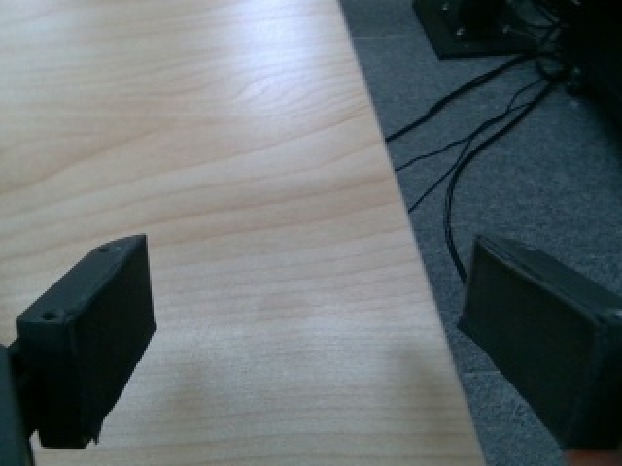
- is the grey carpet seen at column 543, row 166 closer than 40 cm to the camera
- Nope.
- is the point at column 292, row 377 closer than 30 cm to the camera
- Yep.
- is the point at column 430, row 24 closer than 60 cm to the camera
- Nope.
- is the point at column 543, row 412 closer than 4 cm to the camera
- Nope.
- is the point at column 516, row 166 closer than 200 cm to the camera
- Yep.
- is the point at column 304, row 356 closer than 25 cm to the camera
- Yep.
